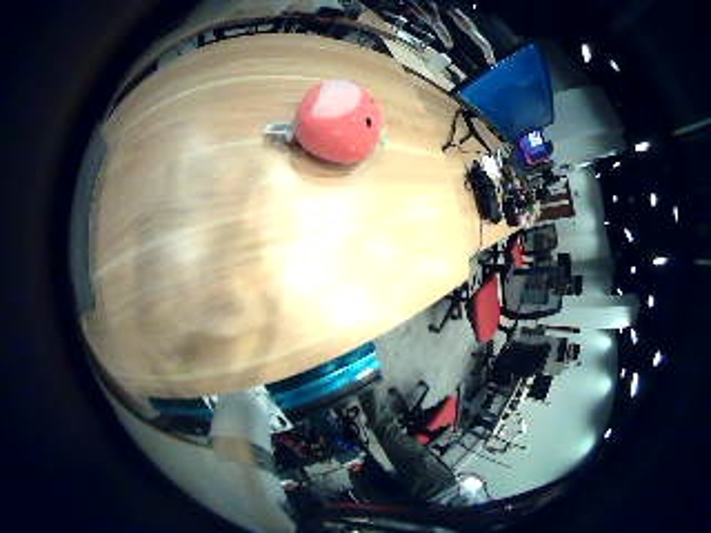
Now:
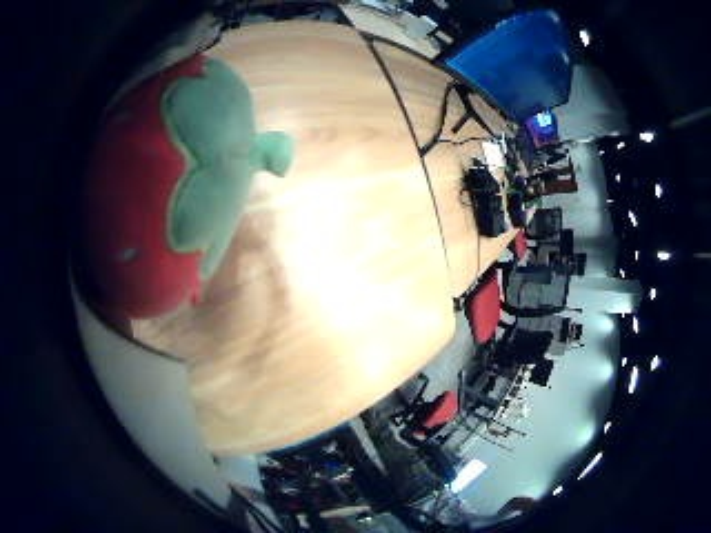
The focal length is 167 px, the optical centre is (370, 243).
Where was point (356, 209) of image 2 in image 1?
[410, 162]
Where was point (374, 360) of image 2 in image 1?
[419, 262]
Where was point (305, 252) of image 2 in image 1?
[386, 171]
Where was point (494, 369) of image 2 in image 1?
[491, 388]
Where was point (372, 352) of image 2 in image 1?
[418, 253]
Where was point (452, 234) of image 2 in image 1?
[458, 209]
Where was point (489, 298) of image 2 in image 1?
[490, 298]
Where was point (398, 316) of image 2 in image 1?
[433, 234]
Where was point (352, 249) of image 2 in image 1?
[408, 180]
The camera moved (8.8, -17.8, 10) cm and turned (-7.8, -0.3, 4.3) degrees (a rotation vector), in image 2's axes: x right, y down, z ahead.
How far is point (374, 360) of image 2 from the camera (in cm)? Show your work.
Match in image 1: (419, 262)
Lens distortion: too large to triangulate
Estimated depth ≈ 20.6 cm
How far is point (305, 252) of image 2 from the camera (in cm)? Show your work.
Match in image 1: (386, 171)
Lens distortion: small
Corrected for the turn = (386, 171) rotated by (7.8, 0.3, -4.3) degrees = (381, 141)
Shift in y = 141 - 252 = -111 px
Pixels from centre = 141 - 243 = -102 px
Depth = (focal length * move down - pixels from centre * move ahead) / shift = (167 * (-17.8) - (-102) * 10) / (-111) = (-2972.6 - (-1020)) / (-111) = -1952.6 / (-111) = 17.6 cm
